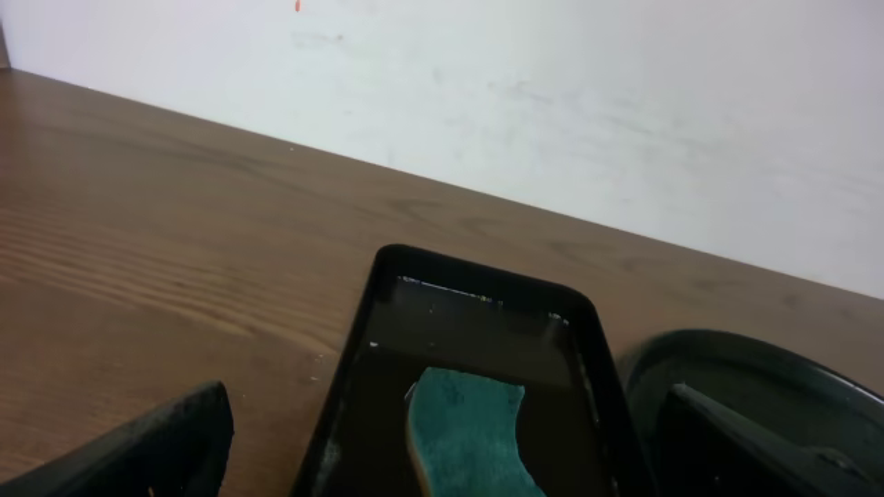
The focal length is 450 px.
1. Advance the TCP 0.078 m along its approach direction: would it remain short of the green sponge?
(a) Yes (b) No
(a)
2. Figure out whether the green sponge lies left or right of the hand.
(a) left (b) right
(b)
